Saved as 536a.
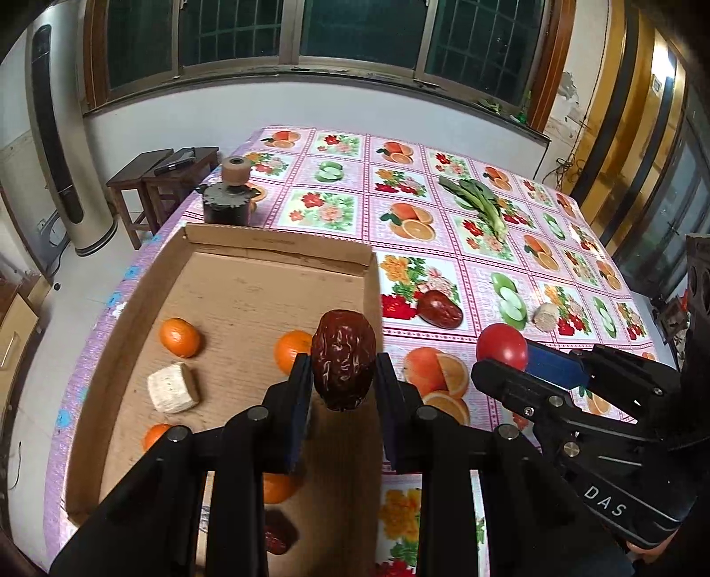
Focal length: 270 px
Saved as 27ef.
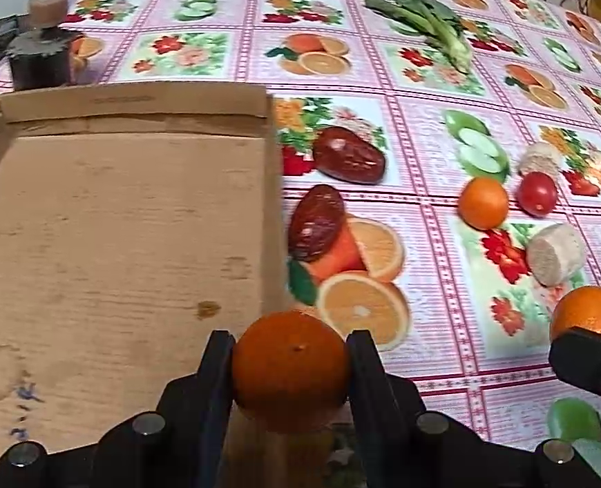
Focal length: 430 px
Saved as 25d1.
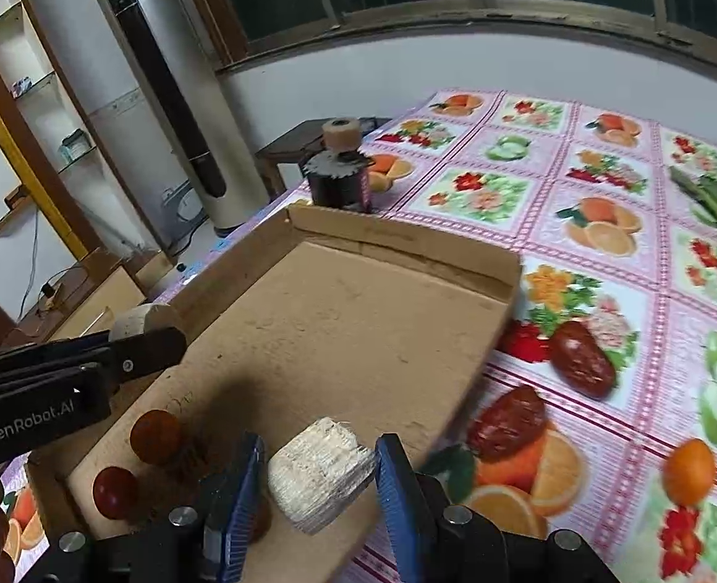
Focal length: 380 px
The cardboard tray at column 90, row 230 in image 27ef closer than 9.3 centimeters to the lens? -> No
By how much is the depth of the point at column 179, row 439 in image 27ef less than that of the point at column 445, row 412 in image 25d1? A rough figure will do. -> 11 centimeters
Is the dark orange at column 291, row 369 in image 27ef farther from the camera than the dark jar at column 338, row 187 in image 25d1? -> No
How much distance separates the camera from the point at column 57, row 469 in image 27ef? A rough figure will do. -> 7 centimeters
